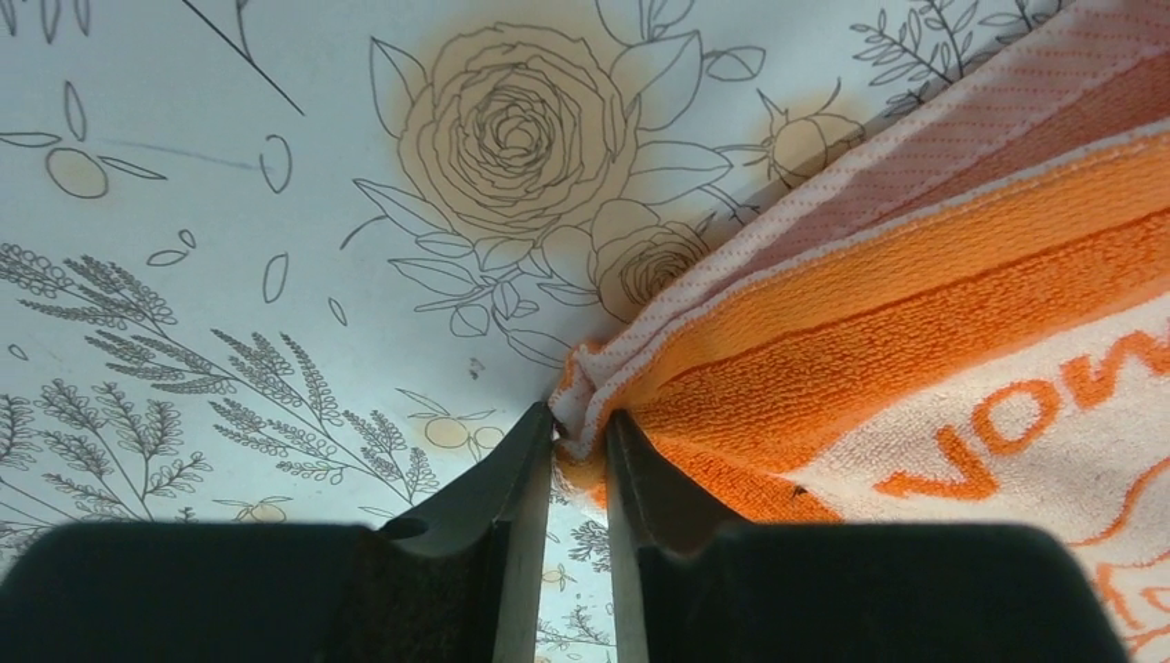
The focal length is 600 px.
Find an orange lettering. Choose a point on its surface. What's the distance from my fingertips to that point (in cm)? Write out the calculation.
Where the fingertips would meet: pixel (577, 415), depth ≈ 14.9 cm
Orange lettering: pixel (1038, 390), depth ≈ 14.3 cm
Ahead = object depth - fingertip depth = 14.3 - 14.9 = -0.6 cm
Right of the fingertips ≈ 11.3 cm
Down from the fingertips ≈ -0.7 cm
Distance = sqrt(ahead^2 + right^2 + down^2) = sqrt((-0.6)^2 + 11.3^2 + (-0.7)^2) = 11.3 cm
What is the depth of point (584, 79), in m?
0.10
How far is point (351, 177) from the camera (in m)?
0.11
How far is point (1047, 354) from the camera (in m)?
0.14
